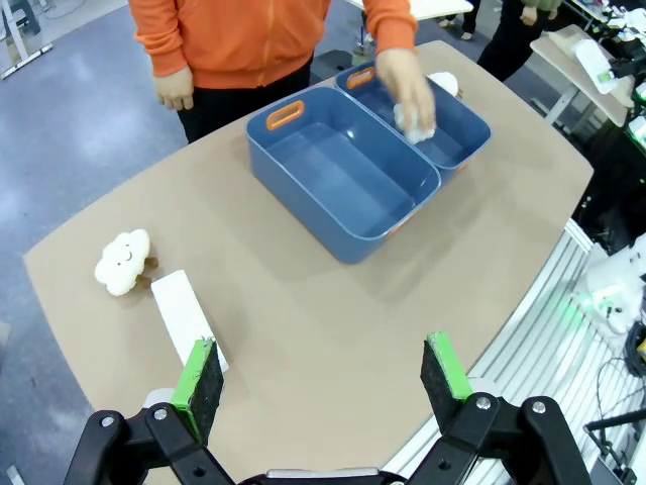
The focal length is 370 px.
| depth at the spot at (418,452) | 57.8 centimetres |
| the white block at (187,319) to the spot at (405,70) dist | 51.2 centimetres |
| depth at the white block at (187,319) | 41.4 centimetres |
| the spot at (606,107) ↔ the spot at (324,166) distance | 159.9 centimetres |
| farther from viewpoint the spot at (394,306) vs the spot at (324,166) | The spot at (324,166) |
| depth gap the spot at (606,107) vs the spot at (405,70) | 72.6 centimetres |
